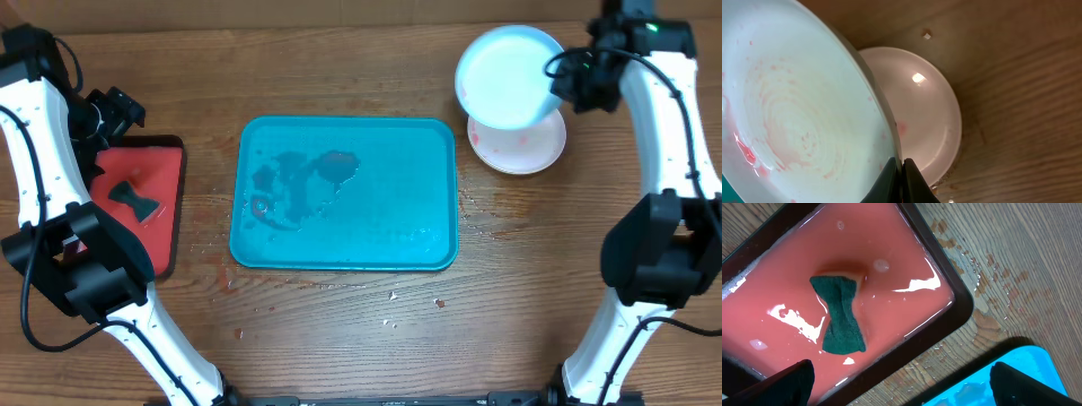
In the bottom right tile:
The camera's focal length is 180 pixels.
1. what is distance of the teal tray at x=1026, y=366 to the camera
(A) 57.7 cm (B) 82.5 cm (C) 40.4 cm (D) 28.2 cm
(D)
2. left/right distance from the fingertips to the teal tray at x=1026, y=366
(A) left: 19.4 cm (B) right: 19.4 cm
(B)
